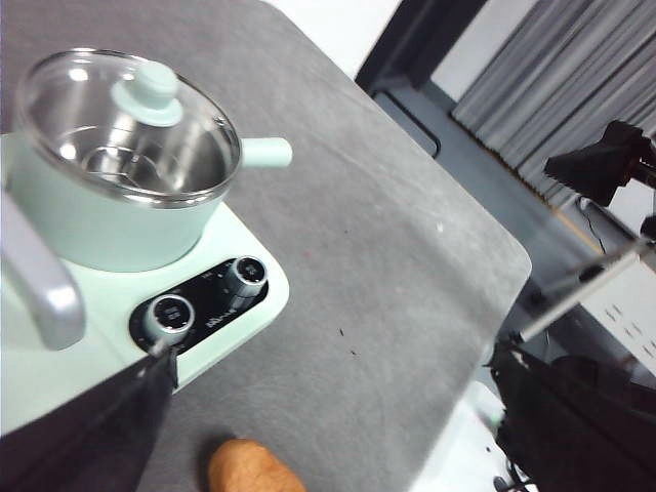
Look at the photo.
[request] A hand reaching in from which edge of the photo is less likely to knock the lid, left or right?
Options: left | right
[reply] right
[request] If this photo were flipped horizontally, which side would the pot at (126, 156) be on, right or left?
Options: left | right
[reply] right
